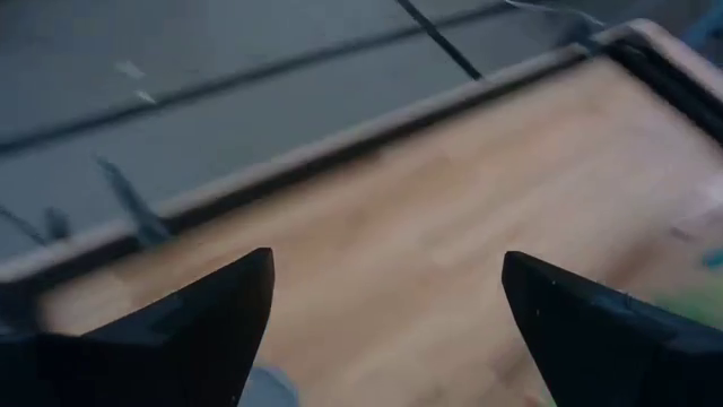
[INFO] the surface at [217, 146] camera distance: 1.45 meters
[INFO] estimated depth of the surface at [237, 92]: 1.62 meters
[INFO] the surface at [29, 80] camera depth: 1.45 meters
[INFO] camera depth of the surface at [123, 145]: 1.38 meters
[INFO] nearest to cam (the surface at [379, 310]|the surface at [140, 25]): the surface at [379, 310]
